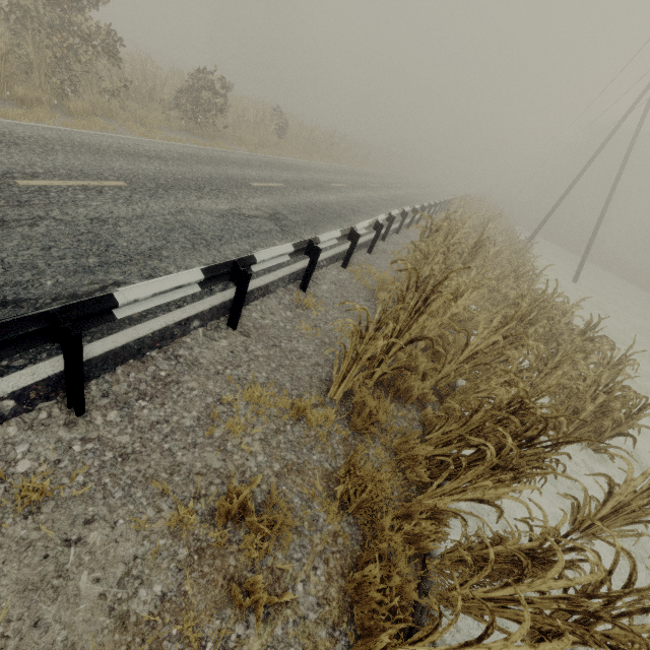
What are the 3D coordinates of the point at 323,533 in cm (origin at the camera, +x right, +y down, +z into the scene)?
(-1, 179, 279)

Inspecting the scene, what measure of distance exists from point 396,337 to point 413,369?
1.15 meters

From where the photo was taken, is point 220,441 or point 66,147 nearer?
point 220,441

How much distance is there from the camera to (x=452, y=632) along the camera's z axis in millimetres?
2932

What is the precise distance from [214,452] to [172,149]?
10287mm

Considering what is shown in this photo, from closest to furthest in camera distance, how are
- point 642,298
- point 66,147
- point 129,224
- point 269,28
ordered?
point 129,224 → point 66,147 → point 642,298 → point 269,28

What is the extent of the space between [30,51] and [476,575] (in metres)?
15.1

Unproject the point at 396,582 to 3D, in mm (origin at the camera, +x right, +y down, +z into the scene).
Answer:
(493, 1773, 2238)

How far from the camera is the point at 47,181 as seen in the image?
5371 mm

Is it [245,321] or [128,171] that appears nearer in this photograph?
[245,321]

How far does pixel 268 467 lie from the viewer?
10.1 feet

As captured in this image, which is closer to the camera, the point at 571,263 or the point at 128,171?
the point at 128,171

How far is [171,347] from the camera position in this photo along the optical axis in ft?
12.4

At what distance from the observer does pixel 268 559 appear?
249 centimetres

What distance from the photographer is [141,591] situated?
2.09 m

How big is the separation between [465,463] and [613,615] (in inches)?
54.1

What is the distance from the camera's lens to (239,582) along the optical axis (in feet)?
7.57

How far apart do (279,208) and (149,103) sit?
10198 mm

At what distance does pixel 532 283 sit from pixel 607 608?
358 inches

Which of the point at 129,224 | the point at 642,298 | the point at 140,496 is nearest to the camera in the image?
the point at 140,496

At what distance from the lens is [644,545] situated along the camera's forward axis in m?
4.82

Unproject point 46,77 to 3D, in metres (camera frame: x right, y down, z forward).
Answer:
(-8.23, -7.30, 9.59)

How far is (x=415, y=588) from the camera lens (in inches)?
114
